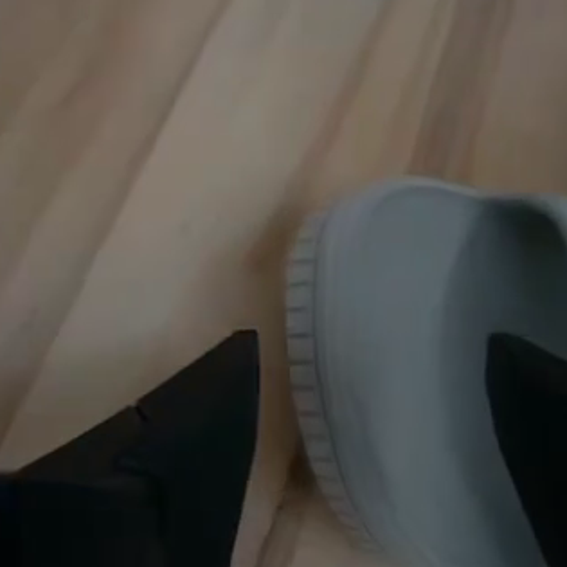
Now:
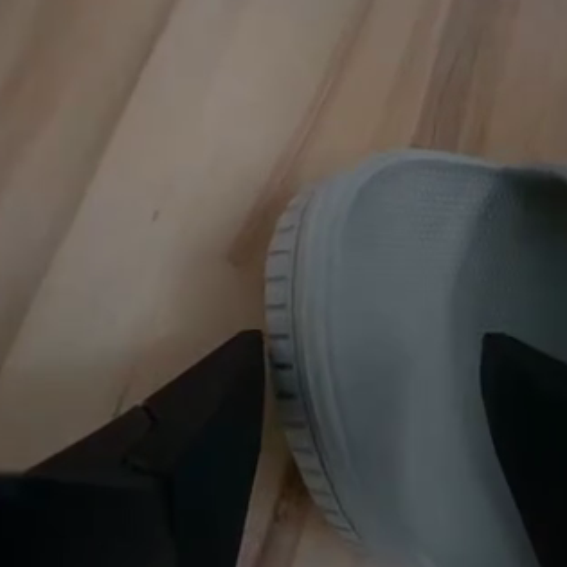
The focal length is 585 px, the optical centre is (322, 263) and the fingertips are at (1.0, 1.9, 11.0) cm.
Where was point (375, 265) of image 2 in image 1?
[383, 274]
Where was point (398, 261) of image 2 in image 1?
[401, 273]
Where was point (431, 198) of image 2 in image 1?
[430, 219]
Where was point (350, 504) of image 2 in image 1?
[356, 490]
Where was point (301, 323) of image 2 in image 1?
[321, 323]
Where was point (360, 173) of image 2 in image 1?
[372, 195]
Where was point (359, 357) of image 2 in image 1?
[368, 354]
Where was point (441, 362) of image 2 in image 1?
[434, 366]
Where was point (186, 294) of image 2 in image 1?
[208, 295]
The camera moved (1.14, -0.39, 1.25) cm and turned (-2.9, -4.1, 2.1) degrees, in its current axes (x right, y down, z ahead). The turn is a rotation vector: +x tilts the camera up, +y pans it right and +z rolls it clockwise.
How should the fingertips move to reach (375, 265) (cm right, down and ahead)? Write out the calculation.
Match in image 1: (383, 274)
Lens distortion: small
Without the rotation = (383, 274) rotated by (2.9, 4.1, -2.1) degrees = (426, 241)
Disparity in x = 426 - 375 = 51 px
Pixels from centre = 426 - 322 = 104 px
Depth = (focal length * move right - pixels from centre * move ahead) / disparity = (585 * 1.14 - 104 * 1.25) / 51 = (666.9 - 130) / 51 = 536.9 / 51 = 10.5 cm
Right of the camera = (x - centre x) * depth / focal length = (375 - 322) * 10.5 / 585 = 1.0 cm
Down from the camera = (y - centre y) * depth / focal length = (265 - 263) * 10.5 / 585 = 0.0 cm
Offset = (right, down, depth) - fingertips = (1.0, 0.0, 10.5) - (1.0, 1.9, 11.0) = (0.0, -1.9, -0.5) cm
If I closed now, would that point be between the fingertips? no
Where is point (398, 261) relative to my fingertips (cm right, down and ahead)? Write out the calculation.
Match in image 1: (401, 273)
Lens distortion: small
Without the rotation = (401, 273) rotated by (2.9, 4.1, -2.1) degrees = (444, 240)
Disparity in x = 444 - 398 = 46 px
Pixels from centre = 444 - 322 = 122 px
Depth = (focal length * move right - pixels from centre * move ahead) / disparity = (585 * 1.14 - 122 * 1.25) / 46 = (666.9 - 152.5) / 46 = 514.4 / 46 = 11.2 cm
Right of the camera = (x - centre x) * depth / focal length = (398 - 322) * 11.2 / 585 = 1.5 cm
Down from the camera = (y - centre y) * depth / focal length = (261 - 263) * 11.2 / 585 = 0.0 cm
Offset = (right, down, depth) - fingertips = (1.5, 0.0, 11.2) - (1.0, 1.9, 11.0) = (0.5, -1.9, 0.2) cm
If I closed now, would that point be between the fingertips? maybe
